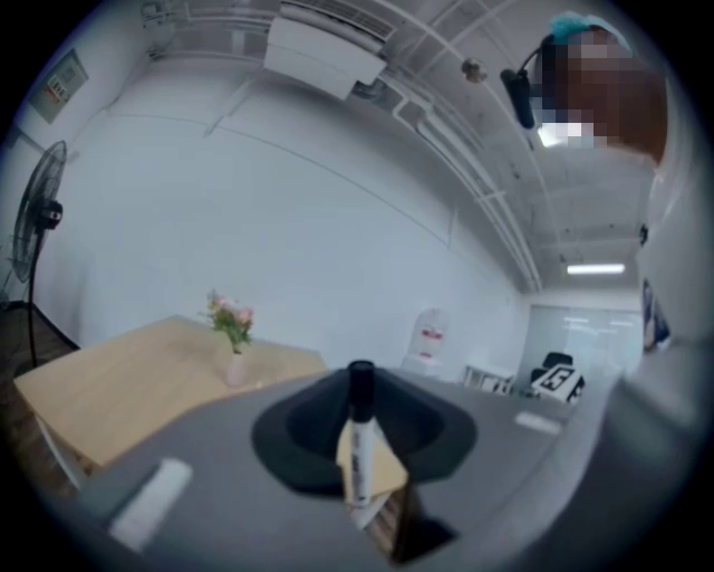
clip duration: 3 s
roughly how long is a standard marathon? about 42 kilometres
What's the camera's distance to the pen at (358, 441) (cm)? Leave out the unit. 10
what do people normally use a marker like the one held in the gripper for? it's used for writing or drawing on a surface.
How far is the pen at (358, 441) to the spot at pixel (295, 358) (cm)? Leave out the unit. 96
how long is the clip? 3 seconds
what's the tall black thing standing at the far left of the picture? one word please fan
Q: distance between the spot at pixel (471, 373) and the spot at pixel (359, 215) (cm)? Leave out the unit. 268
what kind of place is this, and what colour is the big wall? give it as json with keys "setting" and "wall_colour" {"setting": "indoor room", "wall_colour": "white"}
